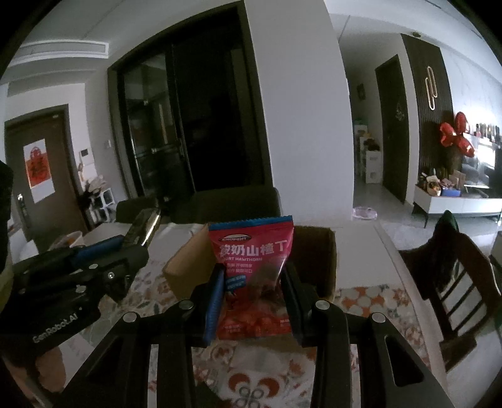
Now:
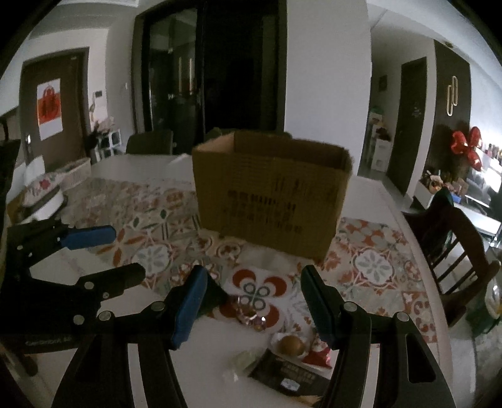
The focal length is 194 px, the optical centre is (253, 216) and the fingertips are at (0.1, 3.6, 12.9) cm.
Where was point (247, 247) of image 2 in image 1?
[240, 348]
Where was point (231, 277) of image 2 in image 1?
[226, 381]
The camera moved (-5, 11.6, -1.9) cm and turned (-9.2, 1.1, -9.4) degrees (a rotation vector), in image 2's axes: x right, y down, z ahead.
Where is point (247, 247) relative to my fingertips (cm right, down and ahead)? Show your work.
In image 1: (240, 348)
Lens distortion: too large to triangulate
Depth by eye ≈ 31.6 cm
Right of the camera = (x - centre x) · depth / focal length = (247 - 253) · 31.6 / 194 = -1.0 cm
Down from the camera = (y - centre y) · depth / focal length = (247 - 216) · 31.6 / 194 = 5.0 cm
From the fingertips = (right, down, depth) - fingertips = (-1.0, 5.0, 31.6) - (0.1, 3.6, 12.9) = (-1.1, 1.4, 18.7) cm
Would the fingertips close on that exact spot? no
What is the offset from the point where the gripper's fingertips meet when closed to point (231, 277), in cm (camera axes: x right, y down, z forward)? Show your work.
In image 1: (226, 381)
Lens distortion: too large to triangulate
Depth by eye ≈ 26.4 cm
Right of the camera ≈ -3.2 cm
Down from the camera ≈ 8.7 cm
From the fingertips = (right, down, depth) - fingertips = (-3.2, 8.7, 26.4) - (0.1, 3.6, 12.9) = (-3.3, 5.1, 13.5) cm
Would the fingertips close on that exact spot? no
